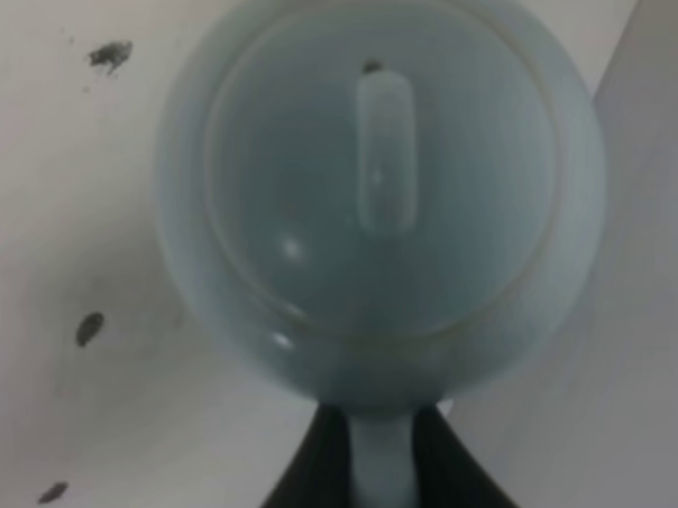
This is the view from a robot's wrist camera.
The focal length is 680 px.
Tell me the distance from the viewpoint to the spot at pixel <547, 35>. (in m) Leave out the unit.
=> 0.237
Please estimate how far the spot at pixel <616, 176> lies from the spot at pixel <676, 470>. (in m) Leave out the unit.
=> 0.139
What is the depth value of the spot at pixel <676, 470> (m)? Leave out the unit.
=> 0.318
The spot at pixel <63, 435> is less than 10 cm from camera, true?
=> no
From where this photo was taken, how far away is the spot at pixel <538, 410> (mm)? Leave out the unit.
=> 364
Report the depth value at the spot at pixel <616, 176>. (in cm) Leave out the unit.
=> 31.6
